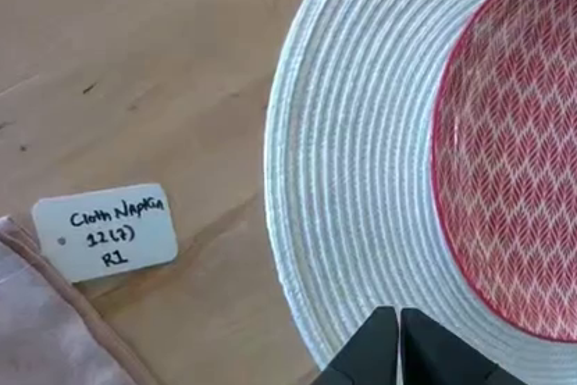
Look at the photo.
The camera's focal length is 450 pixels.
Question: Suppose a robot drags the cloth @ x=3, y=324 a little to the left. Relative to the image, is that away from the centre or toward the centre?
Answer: away from the centre

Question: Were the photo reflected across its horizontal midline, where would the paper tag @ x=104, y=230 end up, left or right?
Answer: left

